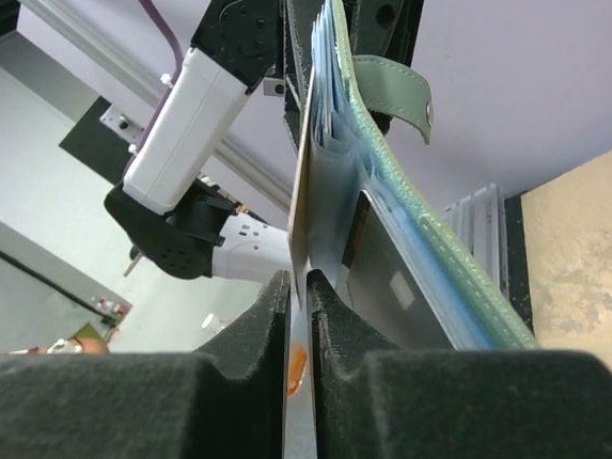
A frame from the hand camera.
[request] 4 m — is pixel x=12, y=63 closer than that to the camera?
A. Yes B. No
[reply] A
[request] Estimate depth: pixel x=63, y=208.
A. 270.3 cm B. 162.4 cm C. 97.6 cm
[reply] A
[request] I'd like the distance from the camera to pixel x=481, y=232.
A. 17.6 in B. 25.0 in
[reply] B
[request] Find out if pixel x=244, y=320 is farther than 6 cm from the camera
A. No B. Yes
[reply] B
